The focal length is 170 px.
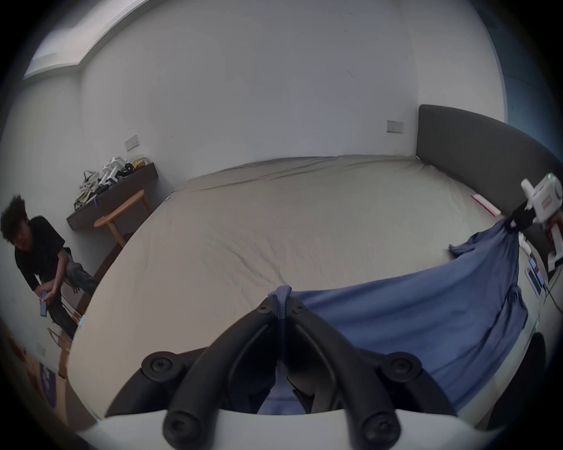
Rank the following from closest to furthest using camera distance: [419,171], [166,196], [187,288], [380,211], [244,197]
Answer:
[187,288]
[380,211]
[244,197]
[419,171]
[166,196]

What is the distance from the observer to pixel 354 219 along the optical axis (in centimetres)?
49.9

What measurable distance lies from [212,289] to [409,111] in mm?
1728

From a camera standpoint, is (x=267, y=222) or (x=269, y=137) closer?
(x=267, y=222)

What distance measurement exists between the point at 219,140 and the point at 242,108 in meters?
0.282

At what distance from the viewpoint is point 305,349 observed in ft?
0.221

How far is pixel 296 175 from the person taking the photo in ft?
2.864

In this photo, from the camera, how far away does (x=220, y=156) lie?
1115mm

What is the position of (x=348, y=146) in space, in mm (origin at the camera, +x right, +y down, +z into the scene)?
(502, -602, 1104)

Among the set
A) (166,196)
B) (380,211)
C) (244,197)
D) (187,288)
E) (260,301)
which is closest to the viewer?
(260,301)

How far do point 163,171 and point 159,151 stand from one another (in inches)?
7.07

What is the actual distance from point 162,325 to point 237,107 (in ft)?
4.005

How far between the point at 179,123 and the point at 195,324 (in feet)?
4.252

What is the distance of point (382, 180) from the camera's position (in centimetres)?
73.0

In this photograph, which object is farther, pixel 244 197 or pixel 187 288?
pixel 244 197

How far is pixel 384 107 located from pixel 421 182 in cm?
70.8

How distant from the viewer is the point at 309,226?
19.75 inches

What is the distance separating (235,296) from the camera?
1.101 feet

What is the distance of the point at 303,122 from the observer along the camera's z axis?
39.61 inches

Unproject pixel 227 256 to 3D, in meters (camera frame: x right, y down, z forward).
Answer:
(-0.149, 0.085, 0.439)

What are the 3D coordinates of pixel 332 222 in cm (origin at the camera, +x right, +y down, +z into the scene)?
(15.8, -1.0, 50.4)

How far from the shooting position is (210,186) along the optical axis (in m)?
0.931

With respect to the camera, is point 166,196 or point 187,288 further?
point 166,196
